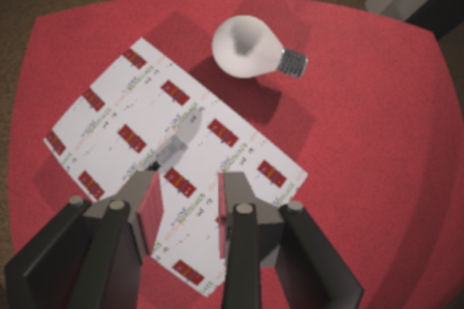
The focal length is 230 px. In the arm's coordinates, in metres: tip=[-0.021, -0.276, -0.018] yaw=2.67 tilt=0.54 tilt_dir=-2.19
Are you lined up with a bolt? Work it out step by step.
Bolt: pixel (168, 153)
Spot straight below the gripper: (191, 188)
Gap right in the picture: about -0.016 m
Gap up in the picture: about 0.025 m
Picture right, in the arm's axes = (cos(yaw), sin(yaw)) = (cos(2.67), sin(2.67)) = (-0.891, 0.454)
Picture up, in the arm's axes = (-sin(yaw), cos(yaw)) = (-0.454, -0.891)
Move = gap right * picture right + gap up * picture up = -0.016 * (-0.891, 0.454) + 0.025 * (-0.454, -0.891) = (0.003, -0.030) m
Goal = tip + move = (-0.021, -0.276) + (0.003, -0.030) = (-0.018, -0.306) m
Distance to move = sqrt(0.003^2 + (-0.030)^2) = 0.030 m
Lined up (within 0.02 m)? 0.030 >= 0.02, so no
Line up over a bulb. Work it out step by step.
Bulb: pixel (254, 50)
Spot straight below the gripper: (191, 188)
Gap right in the picture: about 0.049 m
Gap up in the picture: about 0.108 m
Picture right, in the arm's axes = (cos(yaw), sin(yaw)) = (cos(2.67), sin(2.67)) = (-0.891, 0.454)
Picture up, in the arm's axes = (-sin(yaw), cos(yaw)) = (-0.454, -0.891)
Move = gap right * picture right + gap up * picture up = 0.049 * (-0.891, 0.454) + 0.108 * (-0.454, -0.891) = (-0.093, -0.074) m
Goal = tip + move = (-0.021, -0.276) + (-0.093, -0.074) = (-0.114, -0.350) m
Distance to move = sqrt((-0.093)^2 + (-0.074)^2) = 0.119 m
Lined up before the move (within 0.02 m)? 0.119 >= 0.02, so no
